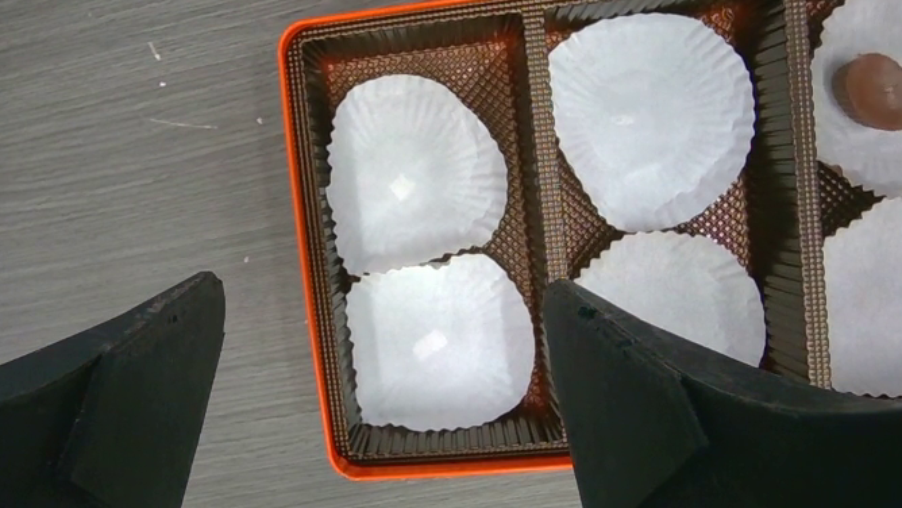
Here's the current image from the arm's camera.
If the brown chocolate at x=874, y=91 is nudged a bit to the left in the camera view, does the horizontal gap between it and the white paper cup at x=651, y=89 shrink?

yes

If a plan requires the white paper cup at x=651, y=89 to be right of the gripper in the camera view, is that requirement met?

yes

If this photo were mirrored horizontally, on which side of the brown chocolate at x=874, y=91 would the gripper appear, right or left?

right

